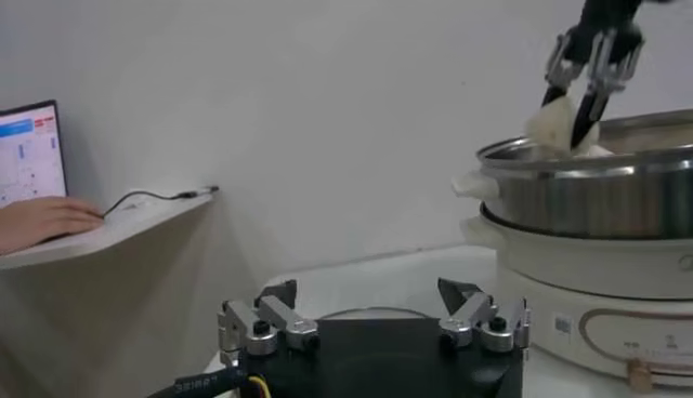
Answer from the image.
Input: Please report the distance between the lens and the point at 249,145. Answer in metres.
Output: Approx. 0.760 metres
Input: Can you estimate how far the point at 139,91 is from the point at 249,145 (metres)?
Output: Approx. 0.265 metres
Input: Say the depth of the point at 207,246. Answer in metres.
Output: Approx. 0.825 metres
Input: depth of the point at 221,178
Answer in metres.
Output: Approx. 0.784 metres
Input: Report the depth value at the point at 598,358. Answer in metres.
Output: Approx. 0.332 metres
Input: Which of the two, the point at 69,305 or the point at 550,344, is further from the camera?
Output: The point at 69,305
